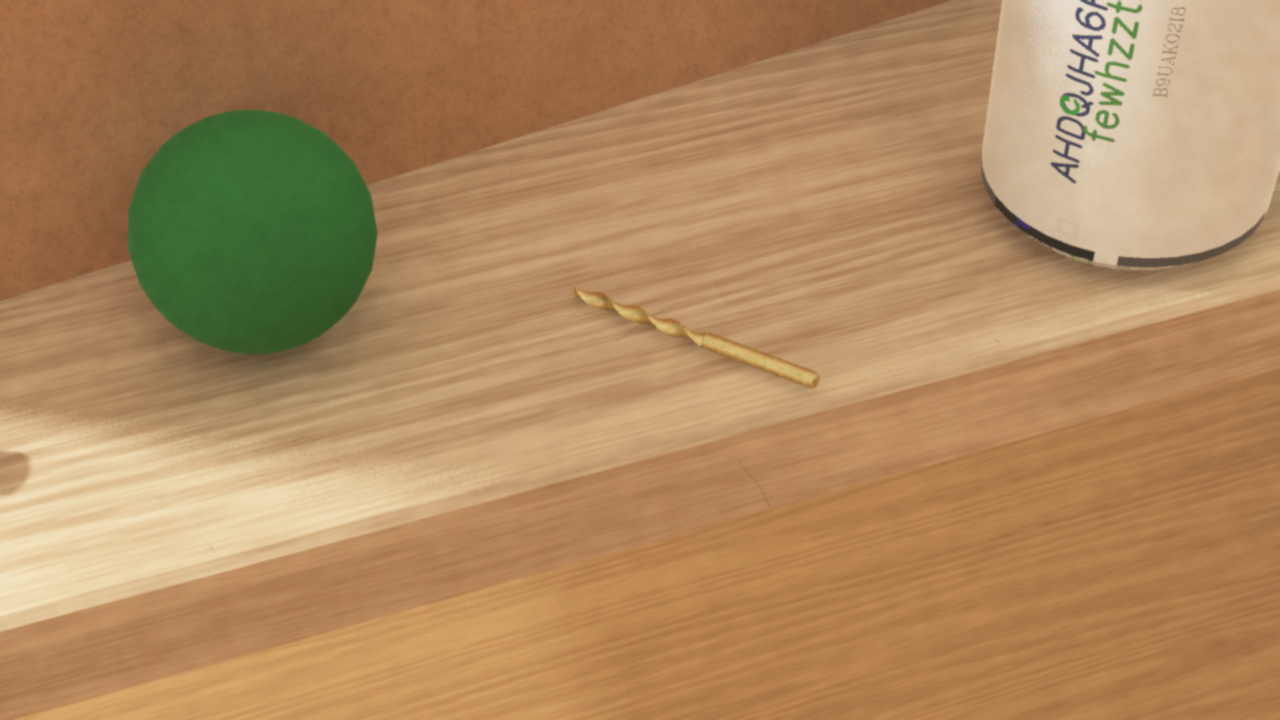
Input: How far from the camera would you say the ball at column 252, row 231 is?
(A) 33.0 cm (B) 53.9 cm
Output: (A)
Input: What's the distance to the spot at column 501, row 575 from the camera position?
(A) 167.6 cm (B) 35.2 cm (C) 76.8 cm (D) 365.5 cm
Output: (B)
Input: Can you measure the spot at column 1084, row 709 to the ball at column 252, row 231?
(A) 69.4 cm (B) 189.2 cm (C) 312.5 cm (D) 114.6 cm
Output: (D)
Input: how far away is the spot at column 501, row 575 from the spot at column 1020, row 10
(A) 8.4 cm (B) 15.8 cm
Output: (B)
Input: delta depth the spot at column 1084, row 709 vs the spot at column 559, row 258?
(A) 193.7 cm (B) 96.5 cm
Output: (B)
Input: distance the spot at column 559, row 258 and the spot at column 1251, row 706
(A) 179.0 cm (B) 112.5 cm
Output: (B)
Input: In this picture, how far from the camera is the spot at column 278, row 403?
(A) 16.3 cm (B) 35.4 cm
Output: (B)
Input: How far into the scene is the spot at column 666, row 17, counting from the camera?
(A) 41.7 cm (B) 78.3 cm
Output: (A)
